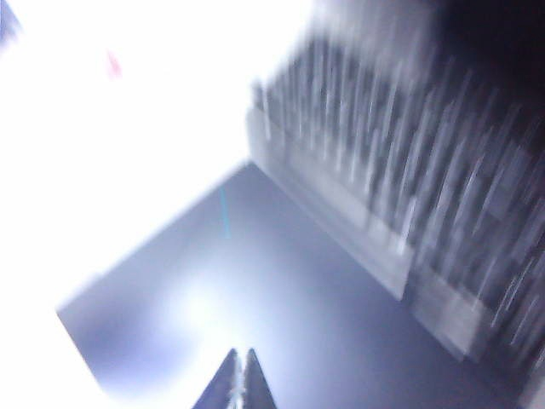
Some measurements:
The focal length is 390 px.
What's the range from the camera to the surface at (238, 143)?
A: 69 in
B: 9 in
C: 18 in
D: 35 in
C

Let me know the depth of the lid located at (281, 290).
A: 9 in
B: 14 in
B

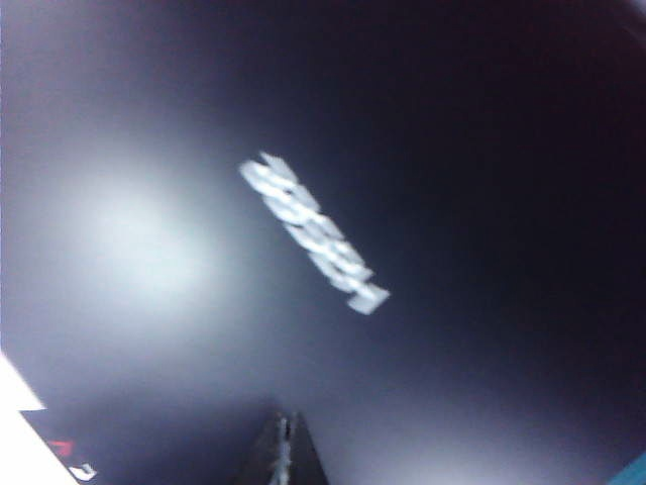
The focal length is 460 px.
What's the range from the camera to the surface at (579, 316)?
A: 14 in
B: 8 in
B

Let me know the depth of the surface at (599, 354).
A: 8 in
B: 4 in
A

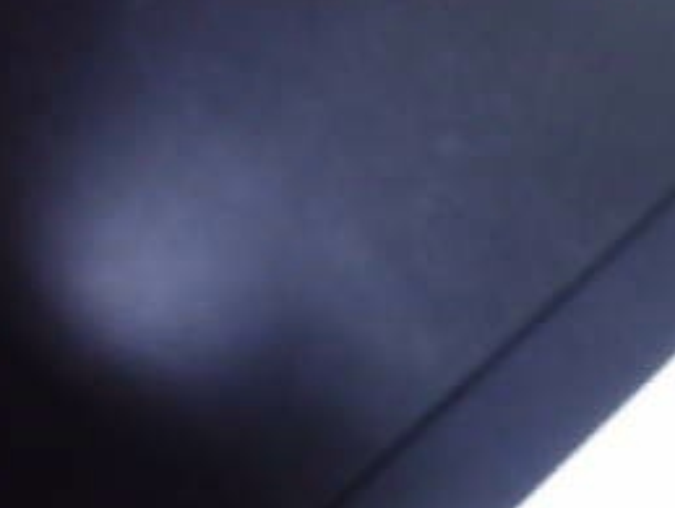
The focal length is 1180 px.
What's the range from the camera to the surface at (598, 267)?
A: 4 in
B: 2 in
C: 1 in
A

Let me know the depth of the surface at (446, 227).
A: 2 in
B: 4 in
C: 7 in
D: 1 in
B

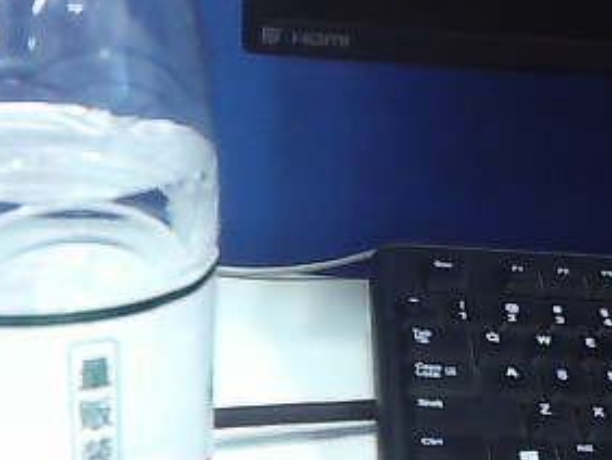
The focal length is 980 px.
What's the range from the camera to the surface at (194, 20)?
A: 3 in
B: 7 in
B

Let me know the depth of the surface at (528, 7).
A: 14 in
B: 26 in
A

